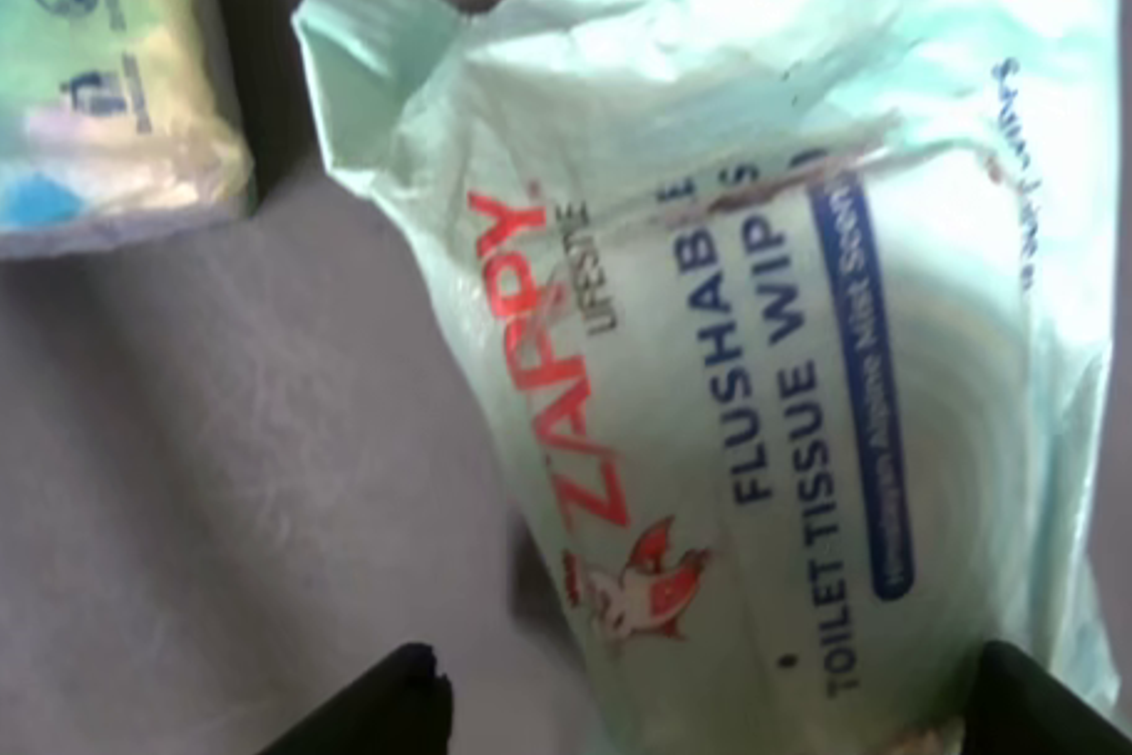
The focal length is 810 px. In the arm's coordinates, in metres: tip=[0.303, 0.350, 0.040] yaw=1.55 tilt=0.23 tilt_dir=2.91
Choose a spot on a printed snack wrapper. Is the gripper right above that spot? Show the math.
Printed snack wrapper: at (55, 140)
Spot straight below the gripper: (655, 615)
Gap right in the picture: about -0.051 m
Gap up in the picture: about 0.060 m
Picture right, in the arm's axes = (cos(yaw), sin(yaw)) = (cos(1.55), sin(1.55)) = (0.021, 1.000)
Picture up, in the arm's axes = (-sin(yaw), cos(yaw)) = (-1.000, 0.021)
Move = gap right * picture right + gap up * picture up = -0.051 * (0.021, 1.000) + 0.060 * (-1.000, 0.021) = (-0.061, -0.050) m
Goal = tip + move = (0.303, 0.350) + (-0.061, -0.050) = (0.242, 0.300) m
Length of the move = sqrt((-0.061)^2 + (-0.050)^2) = 0.079 m
Lined up (within 0.02 m)? 0.079 >= 0.02, so no
